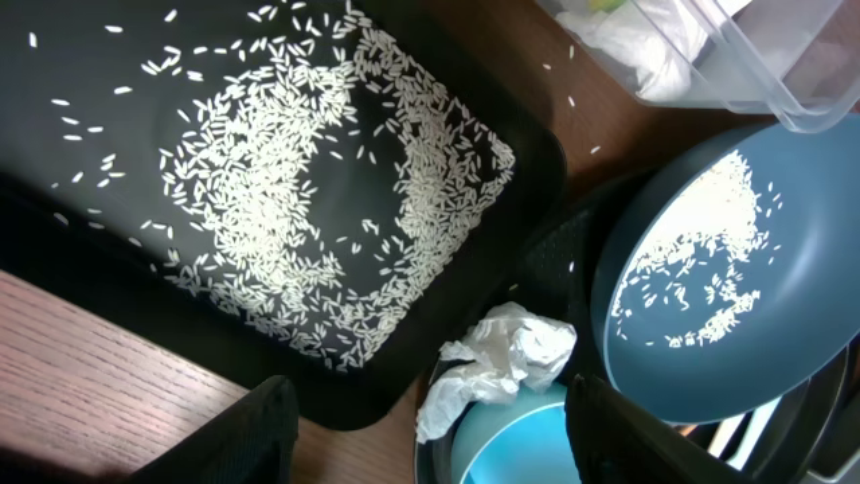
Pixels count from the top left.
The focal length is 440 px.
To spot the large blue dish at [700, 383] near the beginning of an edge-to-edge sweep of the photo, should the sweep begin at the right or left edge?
Right.
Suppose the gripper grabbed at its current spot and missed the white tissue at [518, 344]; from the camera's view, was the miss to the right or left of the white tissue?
Left.
